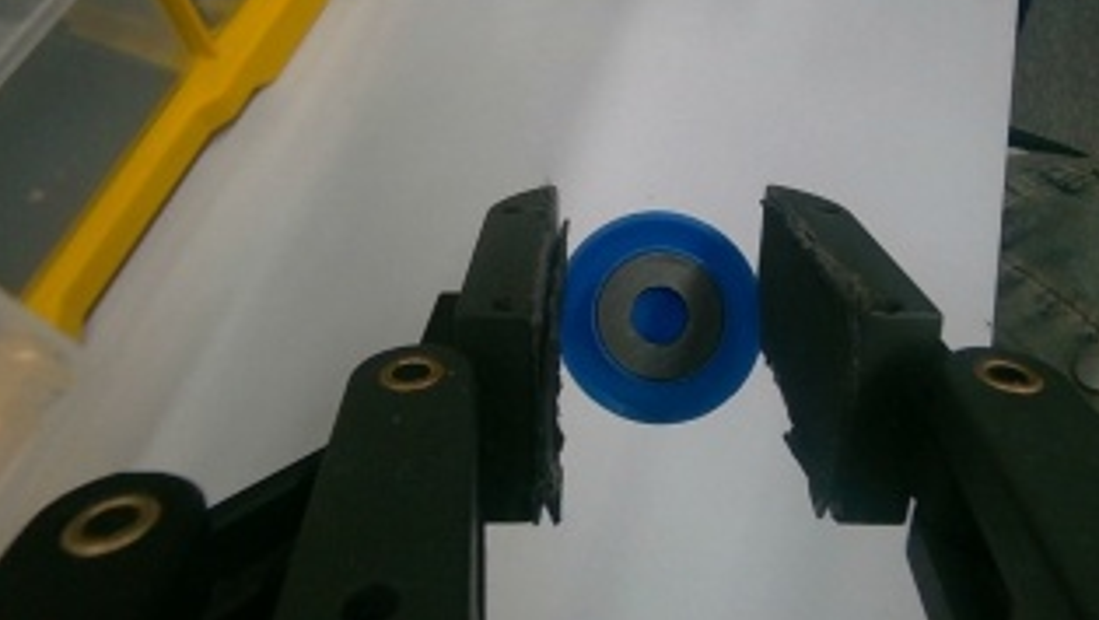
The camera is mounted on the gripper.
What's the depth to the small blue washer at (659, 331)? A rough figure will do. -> 0.09m, roughly.
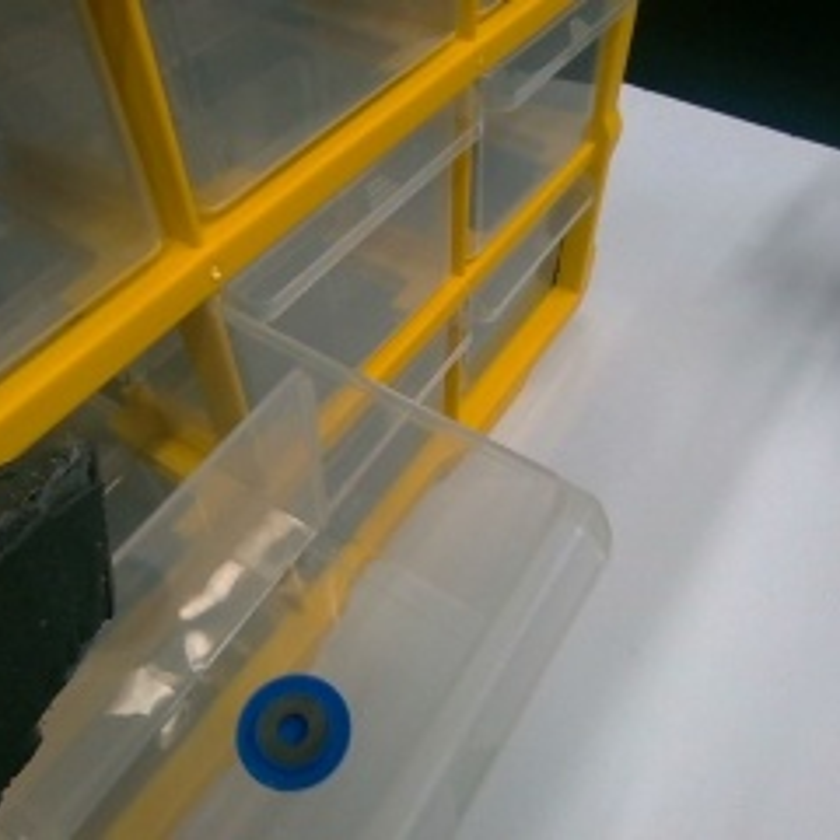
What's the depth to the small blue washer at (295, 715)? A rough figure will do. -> 0.19m, roughly.
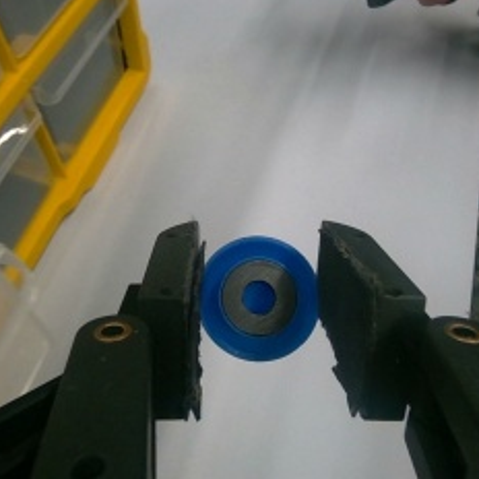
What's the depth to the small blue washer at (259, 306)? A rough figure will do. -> 0.09m, roughly.
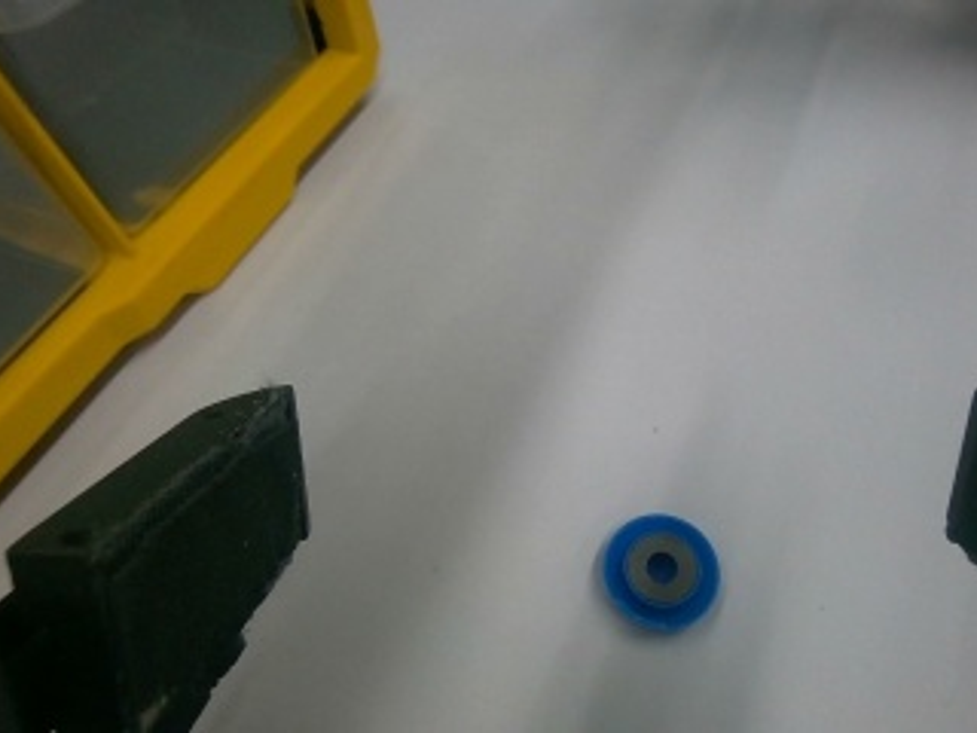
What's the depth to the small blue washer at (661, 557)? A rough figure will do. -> 0.17m, roughly.
